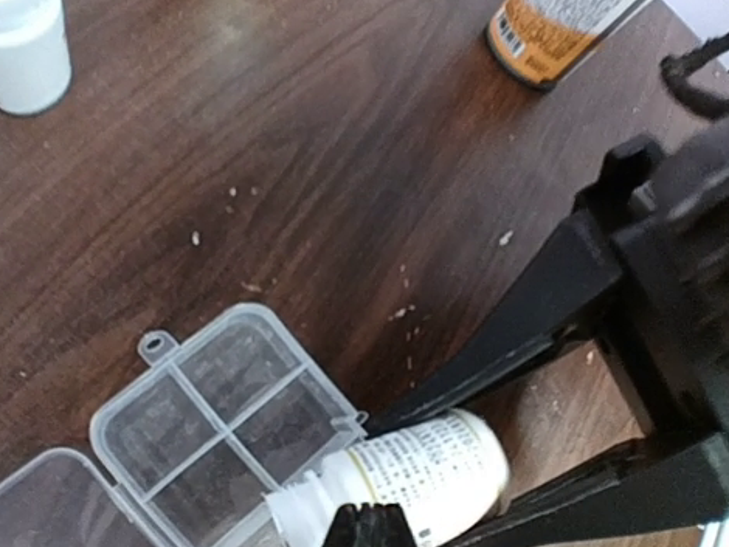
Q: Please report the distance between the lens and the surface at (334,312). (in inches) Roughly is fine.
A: ~7 in
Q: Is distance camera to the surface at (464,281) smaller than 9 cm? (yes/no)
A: no
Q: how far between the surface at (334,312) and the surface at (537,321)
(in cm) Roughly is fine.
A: ~8 cm
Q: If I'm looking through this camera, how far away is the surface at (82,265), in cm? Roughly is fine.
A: ~15 cm
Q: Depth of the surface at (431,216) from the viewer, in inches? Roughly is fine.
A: ~8 in
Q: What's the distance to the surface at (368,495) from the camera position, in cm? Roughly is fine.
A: ~11 cm
